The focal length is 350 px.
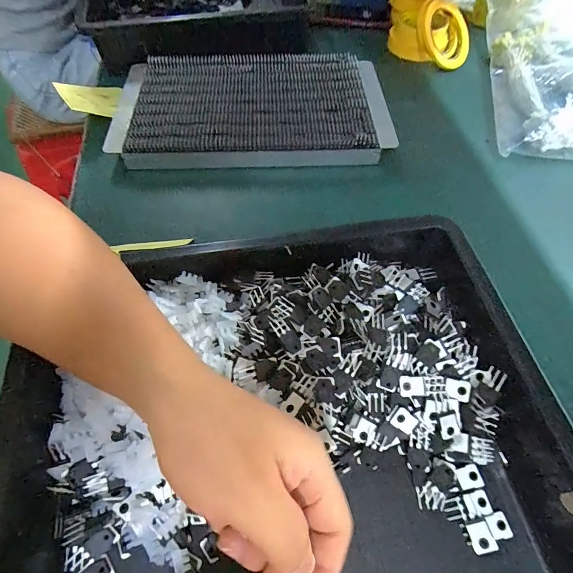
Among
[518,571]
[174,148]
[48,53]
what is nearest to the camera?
[518,571]

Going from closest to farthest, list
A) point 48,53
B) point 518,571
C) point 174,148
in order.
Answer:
1. point 518,571
2. point 174,148
3. point 48,53

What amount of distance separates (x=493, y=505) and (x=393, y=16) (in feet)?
2.617

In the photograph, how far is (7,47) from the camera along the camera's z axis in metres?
0.766

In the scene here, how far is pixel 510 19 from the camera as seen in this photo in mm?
655

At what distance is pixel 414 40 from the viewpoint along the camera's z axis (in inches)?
23.78

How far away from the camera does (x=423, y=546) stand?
251mm

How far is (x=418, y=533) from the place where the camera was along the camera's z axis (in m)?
0.254

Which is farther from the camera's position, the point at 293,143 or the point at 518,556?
the point at 293,143

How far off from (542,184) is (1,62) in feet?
3.605

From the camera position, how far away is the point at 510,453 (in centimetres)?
27.7

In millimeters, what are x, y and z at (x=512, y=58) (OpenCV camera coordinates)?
(386, -389, 592)

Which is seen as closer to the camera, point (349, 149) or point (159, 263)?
point (159, 263)

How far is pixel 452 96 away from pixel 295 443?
24.48 inches

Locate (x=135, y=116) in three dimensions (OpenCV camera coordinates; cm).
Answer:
(-20.3, -22.9, 46.9)

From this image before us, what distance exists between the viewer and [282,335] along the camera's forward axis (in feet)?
0.928

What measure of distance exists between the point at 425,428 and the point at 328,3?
2.910 feet

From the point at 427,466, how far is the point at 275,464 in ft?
0.551

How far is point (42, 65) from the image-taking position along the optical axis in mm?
798

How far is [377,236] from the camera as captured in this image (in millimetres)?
323

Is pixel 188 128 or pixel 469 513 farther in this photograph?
pixel 188 128

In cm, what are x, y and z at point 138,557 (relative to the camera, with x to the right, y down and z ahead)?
(-10.4, 19.1, 24.5)

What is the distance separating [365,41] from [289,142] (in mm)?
446
